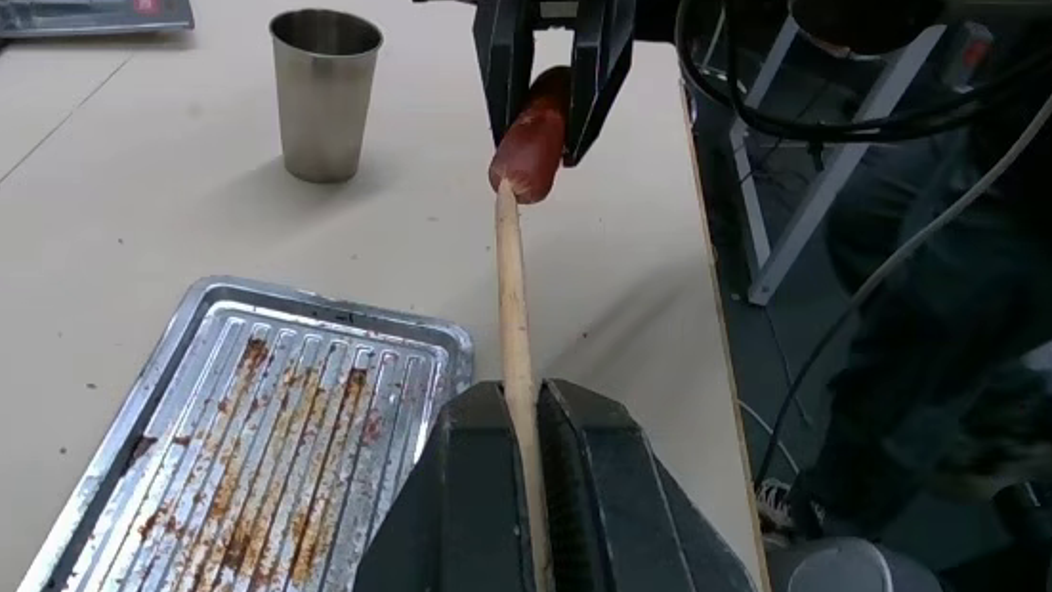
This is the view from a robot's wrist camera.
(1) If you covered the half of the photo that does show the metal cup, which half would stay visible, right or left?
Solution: right
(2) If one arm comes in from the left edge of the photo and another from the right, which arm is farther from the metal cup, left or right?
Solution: right
